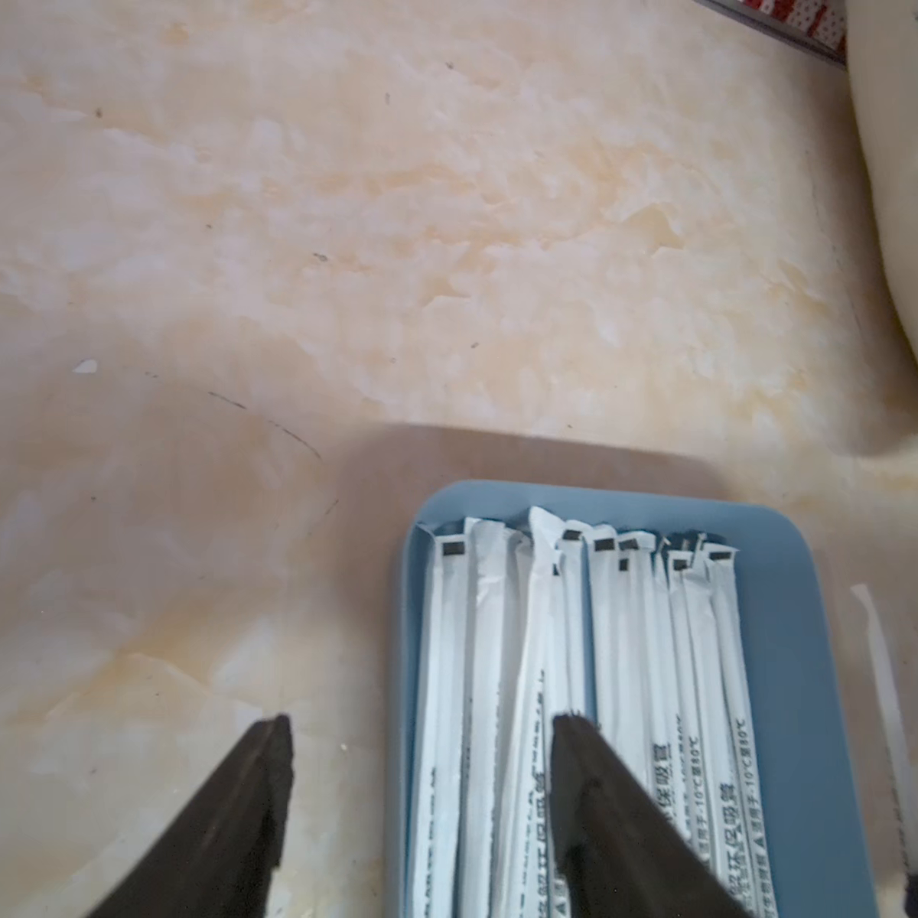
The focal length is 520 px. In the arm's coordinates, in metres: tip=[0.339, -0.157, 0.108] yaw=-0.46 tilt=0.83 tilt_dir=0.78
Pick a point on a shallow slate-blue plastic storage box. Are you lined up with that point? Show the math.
Shallow slate-blue plastic storage box: at (815, 827)
Spot straight below the gripper: (323, 689)
Offset right in the picture ~ 0.194 m
Offset up in the picture ~ -0.052 m
Picture right, in the arm's axes = (cos(yaw), sin(yaw)) = (cos(-0.46), sin(-0.46)) = (0.896, -0.444)
Picture up, in the arm's axes = (-sin(yaw), cos(yaw)) = (0.444, 0.896)
Move = offset right * picture right + offset up * picture up = 0.194 * (0.896, -0.444) + (-0.052) * (0.444, 0.896) = (0.151, -0.133) m
Target = tip + move = (0.339, -0.157) + (0.151, -0.133) = (0.490, -0.290) m
Length of the move = sqrt(0.151**2 + (-0.133)**2) = 0.201 m
Lined up (within 0.02 m)? 0.201 >= 0.02, so no
